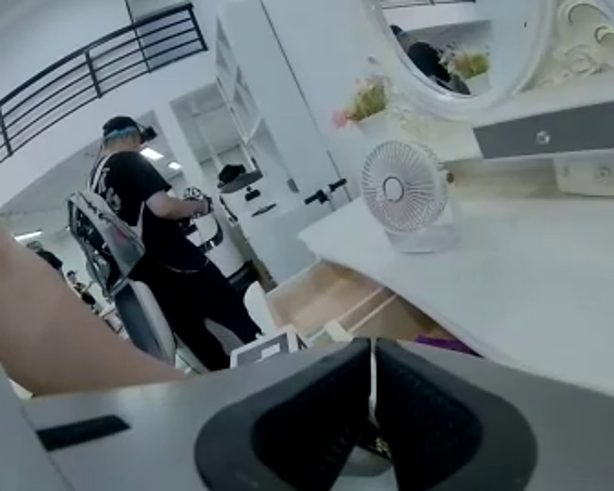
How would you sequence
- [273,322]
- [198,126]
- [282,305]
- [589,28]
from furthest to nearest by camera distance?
[198,126] → [282,305] → [273,322] → [589,28]

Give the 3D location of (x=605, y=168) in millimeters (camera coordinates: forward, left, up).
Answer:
(229, -401, 92)

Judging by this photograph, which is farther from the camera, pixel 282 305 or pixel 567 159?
pixel 282 305

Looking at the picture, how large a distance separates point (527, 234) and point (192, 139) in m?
4.15

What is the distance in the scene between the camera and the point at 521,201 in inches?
14.96

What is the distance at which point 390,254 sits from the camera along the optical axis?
485 mm

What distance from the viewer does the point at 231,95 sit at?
5.977 ft

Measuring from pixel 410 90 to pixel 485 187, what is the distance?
343mm

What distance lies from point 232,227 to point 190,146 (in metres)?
1.39

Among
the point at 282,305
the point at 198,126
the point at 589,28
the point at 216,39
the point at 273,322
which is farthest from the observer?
the point at 198,126

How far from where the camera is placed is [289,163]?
1.44 meters

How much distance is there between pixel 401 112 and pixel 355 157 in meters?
0.50

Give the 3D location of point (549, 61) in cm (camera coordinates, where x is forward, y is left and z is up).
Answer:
(28.9, -40.1, 31.1)

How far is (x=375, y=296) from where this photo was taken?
51.2 cm

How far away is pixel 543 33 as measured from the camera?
10.46 inches

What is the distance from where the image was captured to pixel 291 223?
4.814 feet

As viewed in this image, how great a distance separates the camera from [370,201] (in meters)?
0.46

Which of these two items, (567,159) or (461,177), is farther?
(461,177)

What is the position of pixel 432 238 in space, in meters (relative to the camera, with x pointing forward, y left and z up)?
(0.395, -0.190, 0.008)

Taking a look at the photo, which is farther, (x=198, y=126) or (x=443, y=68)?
(x=198, y=126)

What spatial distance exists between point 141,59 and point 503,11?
168.72 inches

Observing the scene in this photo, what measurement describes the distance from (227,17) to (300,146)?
82.0 centimetres

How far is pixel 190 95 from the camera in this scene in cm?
326.2
